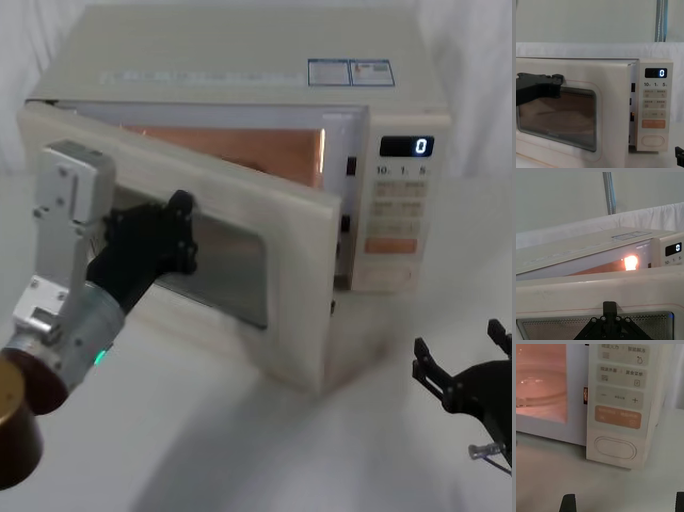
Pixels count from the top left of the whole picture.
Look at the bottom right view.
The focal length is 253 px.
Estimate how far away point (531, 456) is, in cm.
37.3
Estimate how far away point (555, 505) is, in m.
0.295
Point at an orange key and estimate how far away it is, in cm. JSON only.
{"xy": [617, 417], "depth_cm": 31.3}
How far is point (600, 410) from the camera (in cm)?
31.6
